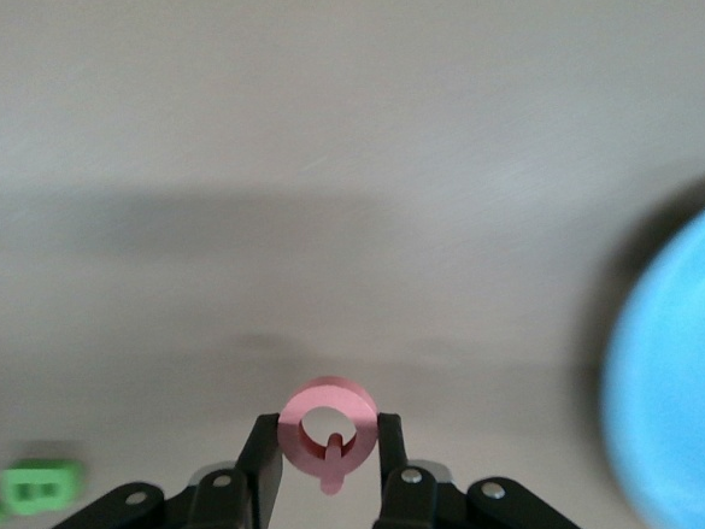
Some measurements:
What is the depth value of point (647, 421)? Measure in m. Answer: 0.21 m.
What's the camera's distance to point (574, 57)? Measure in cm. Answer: 20 cm.
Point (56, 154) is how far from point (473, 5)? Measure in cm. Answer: 20 cm.
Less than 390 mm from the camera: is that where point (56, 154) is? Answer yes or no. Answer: Yes.
